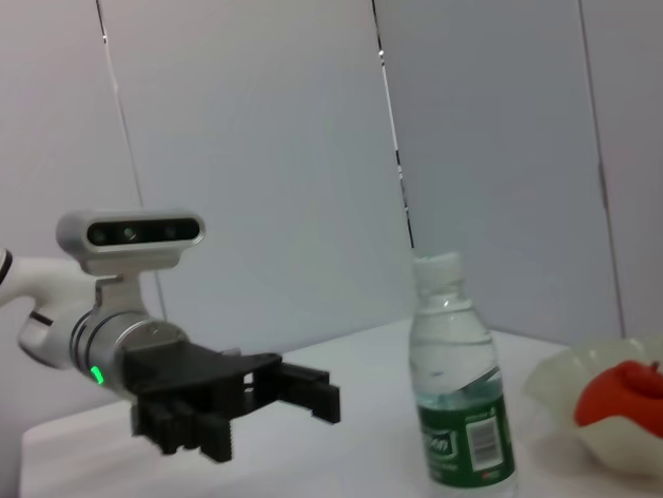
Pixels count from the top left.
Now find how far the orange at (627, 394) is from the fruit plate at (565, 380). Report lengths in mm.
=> 83mm
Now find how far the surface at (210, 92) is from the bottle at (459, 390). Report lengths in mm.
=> 641mm
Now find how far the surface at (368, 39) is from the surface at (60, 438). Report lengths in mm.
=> 703mm
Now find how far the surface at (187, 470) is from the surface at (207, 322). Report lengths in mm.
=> 349mm
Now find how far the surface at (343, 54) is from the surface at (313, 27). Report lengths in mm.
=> 59mm
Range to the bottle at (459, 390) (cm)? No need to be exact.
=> 41cm
